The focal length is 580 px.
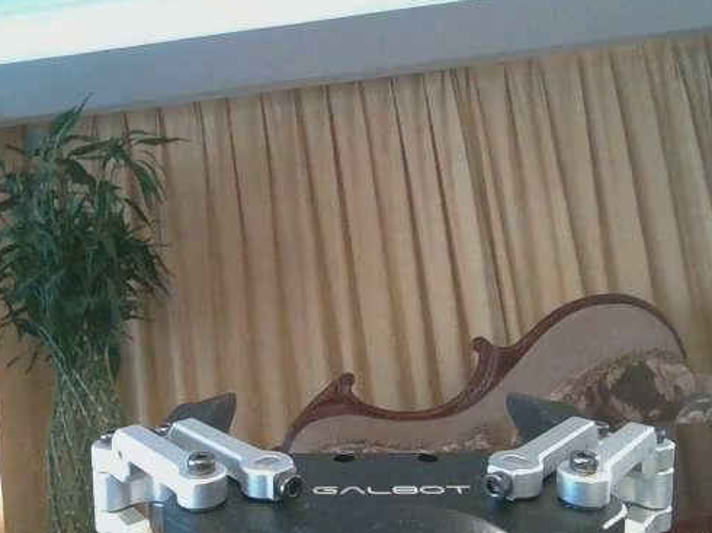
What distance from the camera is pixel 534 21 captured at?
2.466 meters

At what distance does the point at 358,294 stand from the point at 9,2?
1907 mm

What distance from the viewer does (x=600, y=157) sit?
2963mm

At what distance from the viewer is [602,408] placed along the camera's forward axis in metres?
1.985

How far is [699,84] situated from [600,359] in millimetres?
1742

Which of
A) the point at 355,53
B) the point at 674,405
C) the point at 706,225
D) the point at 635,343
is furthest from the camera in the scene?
the point at 706,225

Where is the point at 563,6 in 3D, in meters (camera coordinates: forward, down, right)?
(2.357, -1.067, 0.848)

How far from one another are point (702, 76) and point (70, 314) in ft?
10.622

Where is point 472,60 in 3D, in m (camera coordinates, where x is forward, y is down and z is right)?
(2.899, -1.041, 0.589)

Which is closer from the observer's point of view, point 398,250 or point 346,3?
point 346,3

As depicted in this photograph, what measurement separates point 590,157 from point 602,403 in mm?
1460

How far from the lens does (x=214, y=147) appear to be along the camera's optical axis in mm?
2957

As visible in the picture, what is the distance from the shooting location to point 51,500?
6.856 ft

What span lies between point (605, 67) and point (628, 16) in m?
0.496

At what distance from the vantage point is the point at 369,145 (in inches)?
116.24

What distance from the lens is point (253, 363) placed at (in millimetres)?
2842

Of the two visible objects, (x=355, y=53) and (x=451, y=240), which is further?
(x=451, y=240)

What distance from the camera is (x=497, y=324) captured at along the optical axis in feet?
9.355

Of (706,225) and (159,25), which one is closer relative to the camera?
(159,25)

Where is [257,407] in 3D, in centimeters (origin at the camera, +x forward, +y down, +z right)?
(282.2, 70.0, -48.7)

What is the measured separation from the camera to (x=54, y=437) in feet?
6.986

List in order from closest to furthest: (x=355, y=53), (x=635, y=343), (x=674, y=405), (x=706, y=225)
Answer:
(x=674, y=405)
(x=635, y=343)
(x=355, y=53)
(x=706, y=225)

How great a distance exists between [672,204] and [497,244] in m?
0.919
